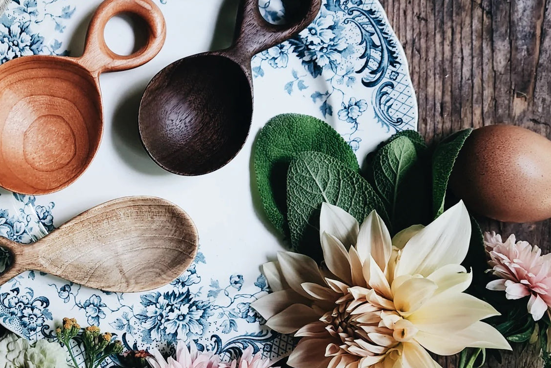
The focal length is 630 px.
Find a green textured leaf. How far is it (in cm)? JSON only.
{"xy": [282, 153], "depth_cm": 30.6}
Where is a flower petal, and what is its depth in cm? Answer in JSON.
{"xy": [463, 339], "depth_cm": 27.1}
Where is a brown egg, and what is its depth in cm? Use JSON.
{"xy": [513, 176], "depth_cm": 27.6}
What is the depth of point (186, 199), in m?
0.314
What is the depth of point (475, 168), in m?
0.283
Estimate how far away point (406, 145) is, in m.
0.296
